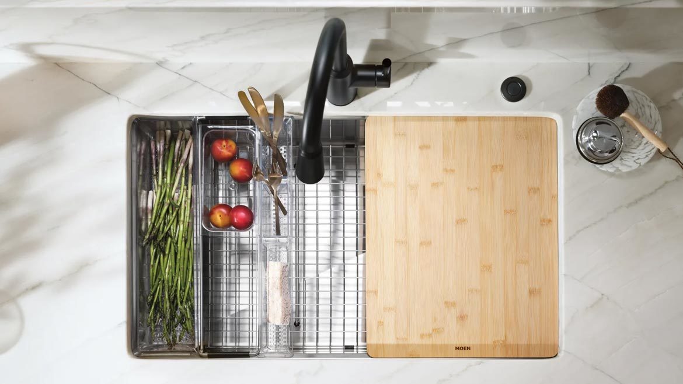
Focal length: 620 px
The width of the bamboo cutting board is 338 mm.
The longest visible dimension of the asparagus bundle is 395 mm.
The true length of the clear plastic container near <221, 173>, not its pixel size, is 193 mm.
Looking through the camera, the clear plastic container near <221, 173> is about 1154 mm away.
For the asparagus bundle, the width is 87 mm.
